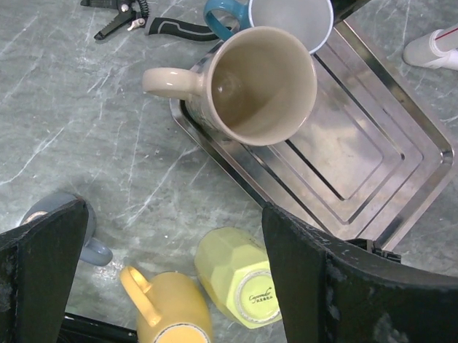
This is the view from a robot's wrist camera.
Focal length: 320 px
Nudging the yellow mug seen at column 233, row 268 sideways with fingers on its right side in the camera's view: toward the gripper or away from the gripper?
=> toward the gripper
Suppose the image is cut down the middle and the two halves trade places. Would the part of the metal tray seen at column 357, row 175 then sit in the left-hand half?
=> yes
